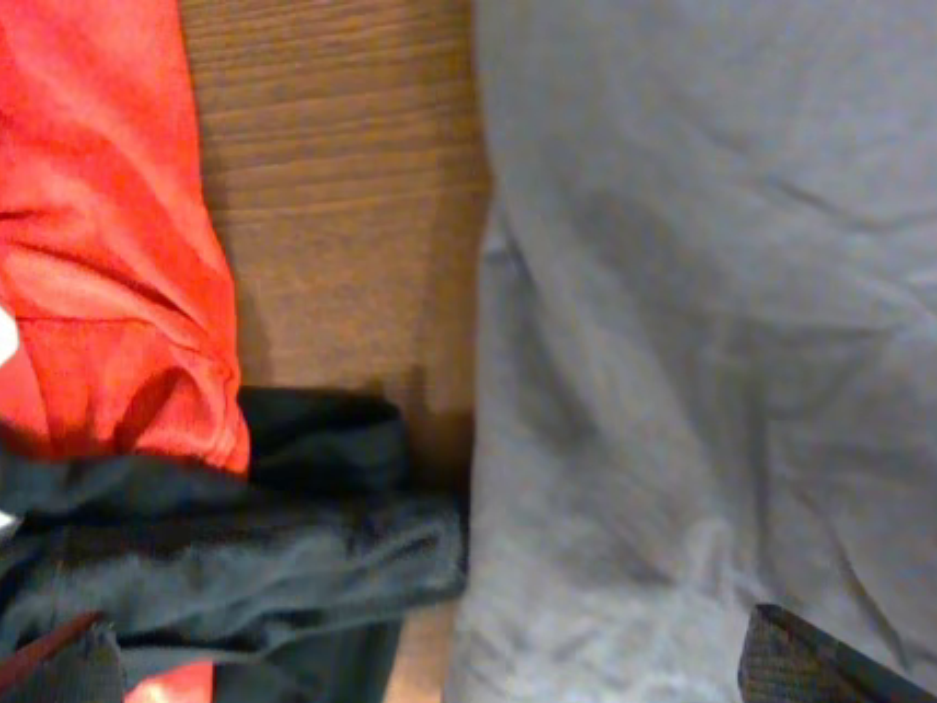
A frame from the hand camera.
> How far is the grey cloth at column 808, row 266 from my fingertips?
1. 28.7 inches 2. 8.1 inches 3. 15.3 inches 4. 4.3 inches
2
